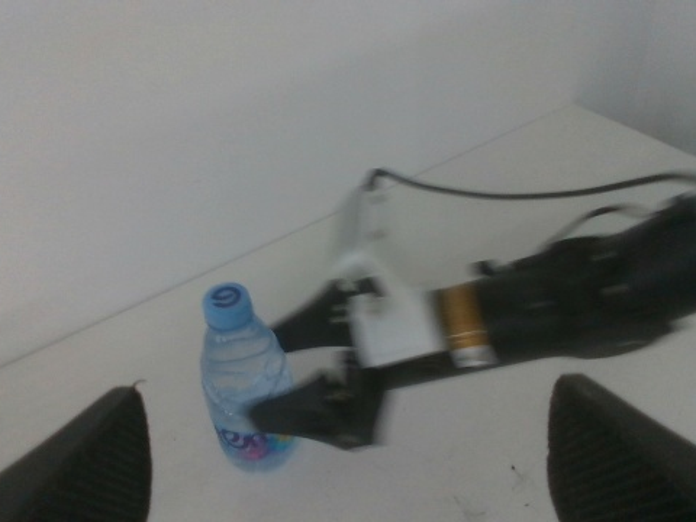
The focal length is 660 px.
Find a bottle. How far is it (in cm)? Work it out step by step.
Position in the image: (242, 380)
Opposite edges: (202, 377), (290, 375)
Size in pixels = sqrt((290 - 202)^2 + (377 - 375)^2) = 88 px
Real size ≈ 6.1 cm
Depth = focal length * real size / size in pixels = 660 * 6.1 / 88 = 45.7 cm
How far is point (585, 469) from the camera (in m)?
0.10
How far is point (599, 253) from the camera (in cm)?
35.4
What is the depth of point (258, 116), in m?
0.65
